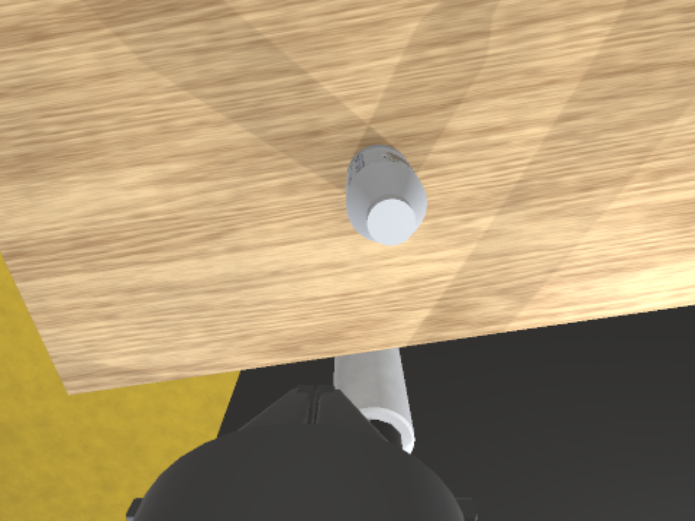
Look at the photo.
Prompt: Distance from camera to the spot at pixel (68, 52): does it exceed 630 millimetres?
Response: nope

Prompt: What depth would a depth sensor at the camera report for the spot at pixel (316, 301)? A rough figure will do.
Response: about 460 millimetres

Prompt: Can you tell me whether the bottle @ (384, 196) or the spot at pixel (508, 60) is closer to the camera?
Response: the bottle @ (384, 196)

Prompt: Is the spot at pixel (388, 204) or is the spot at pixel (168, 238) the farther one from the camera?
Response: the spot at pixel (168, 238)

